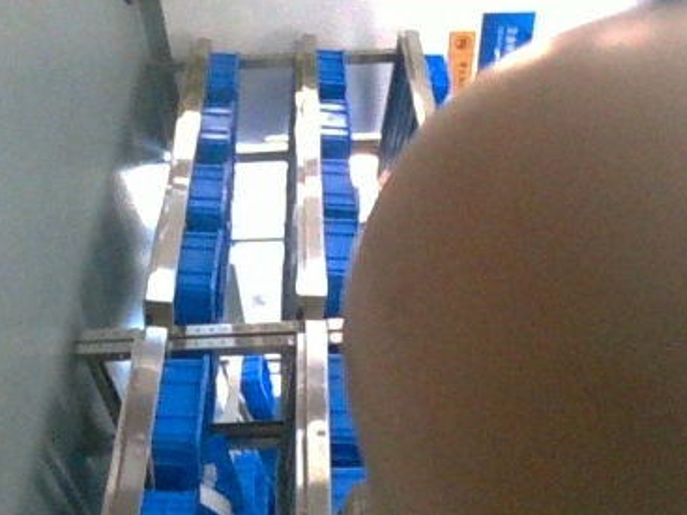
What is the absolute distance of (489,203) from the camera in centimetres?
5.9

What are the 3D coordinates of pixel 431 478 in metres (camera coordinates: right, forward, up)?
(0.007, 0.062, -0.019)

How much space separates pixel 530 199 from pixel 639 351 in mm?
14

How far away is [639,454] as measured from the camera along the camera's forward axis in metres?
0.053

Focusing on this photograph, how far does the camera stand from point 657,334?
53 mm

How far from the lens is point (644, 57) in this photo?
0.060 meters

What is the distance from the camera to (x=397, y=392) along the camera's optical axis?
0.065 m

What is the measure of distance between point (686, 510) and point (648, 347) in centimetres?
1.3

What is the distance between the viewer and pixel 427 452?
0.063 m

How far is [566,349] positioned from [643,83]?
22mm

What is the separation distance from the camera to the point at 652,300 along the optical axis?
53 millimetres

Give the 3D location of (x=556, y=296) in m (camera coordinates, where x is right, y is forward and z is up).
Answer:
(0.016, 0.055, -0.003)

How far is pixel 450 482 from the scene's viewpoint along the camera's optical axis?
0.201ft

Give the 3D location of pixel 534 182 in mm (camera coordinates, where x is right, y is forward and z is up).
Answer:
(15, 58, 6)

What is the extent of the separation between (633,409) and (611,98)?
0.024m

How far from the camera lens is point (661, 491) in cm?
5.3
